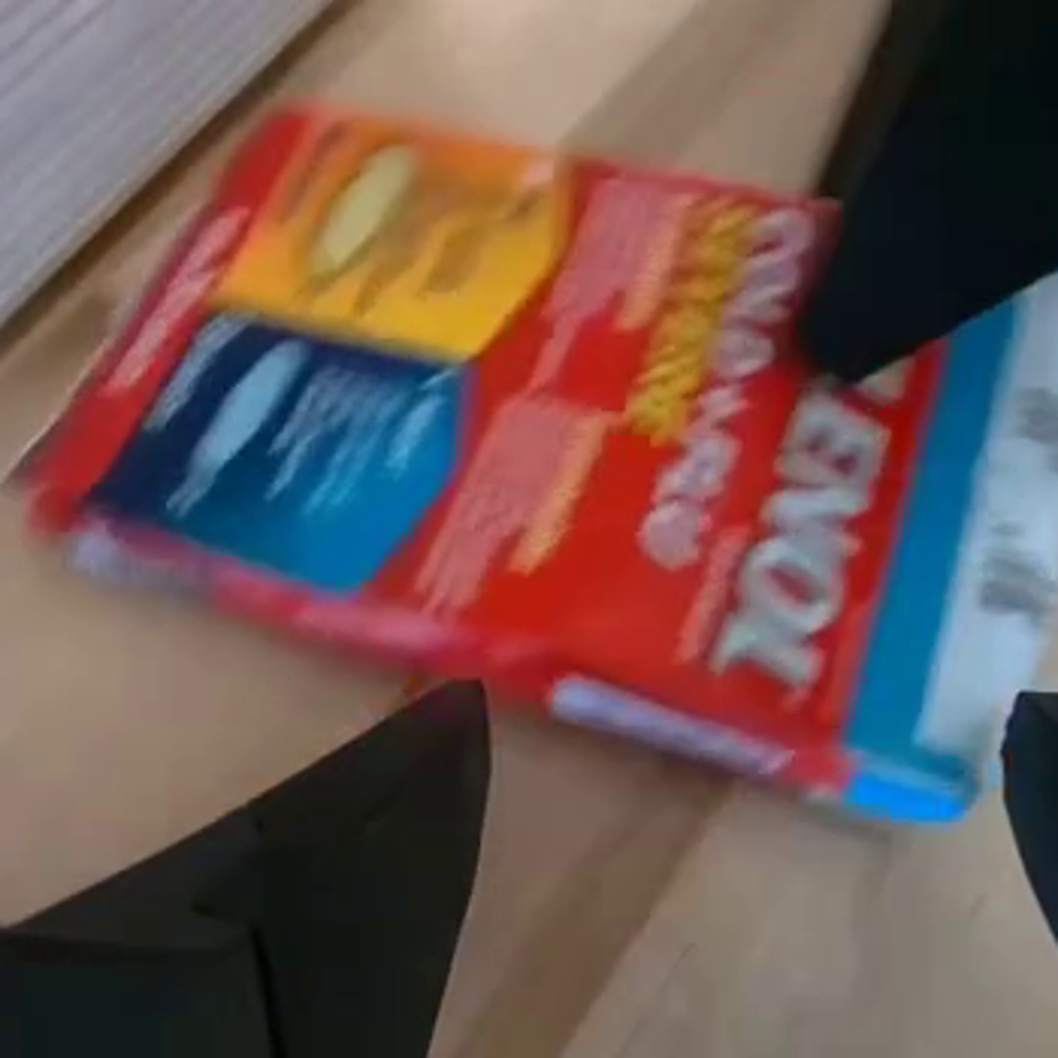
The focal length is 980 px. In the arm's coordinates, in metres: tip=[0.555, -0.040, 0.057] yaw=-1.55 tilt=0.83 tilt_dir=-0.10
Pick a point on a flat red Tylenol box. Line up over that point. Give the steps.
Flat red Tylenol box: at (560, 424)
Going straight down, the gripper lands at: (738, 740)
Gap right in the picture ≈ -0.022 m
Gap up in the picture ≈ 0.043 m
Picture right, in the arm's axes = (cos(yaw), sin(yaw)) = (cos(-1.55), sin(-1.55)) = (0.021, -1.000)
Picture up, in the arm's axes = (-sin(yaw), cos(yaw)) = (1.000, 0.021)
Move = gap right × picture right + gap up × picture up = -0.022 × (0.021, -1.000) + 0.043 × (1.000, 0.021) = (0.043, 0.023) m
Target = tip + move = (0.555, -0.040) + (0.043, 0.023) = (0.598, -0.017) m
Length of the move = √(0.043² + 0.023²) = 0.049 m
Lined up before moving (within 0.02 m)? 0.049 ≥ 0.02, so no
